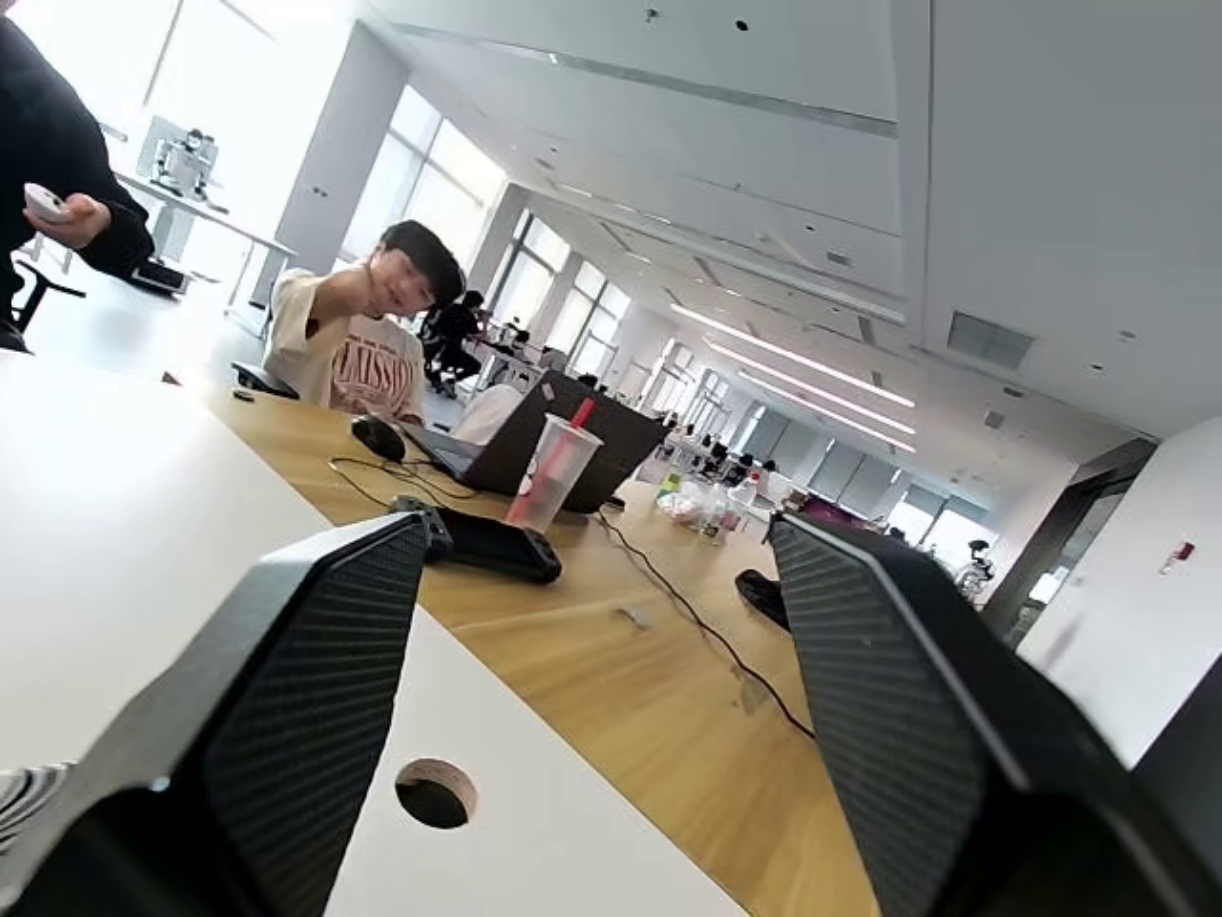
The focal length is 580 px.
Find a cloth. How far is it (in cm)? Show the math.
Location: (358, 363)
Edge pixels: (272, 328), (422, 365)
Size in the image = √((422 - 272)² + (365 - 328)²) = 154 px
True size ≈ 36.2 cm
Distance from the camera = focal length · true size / size in the image = 580 · 36.2 / 154 = 136.3 cm
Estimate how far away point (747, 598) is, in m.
1.104
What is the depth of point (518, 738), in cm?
40.5
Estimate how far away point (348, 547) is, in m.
0.077
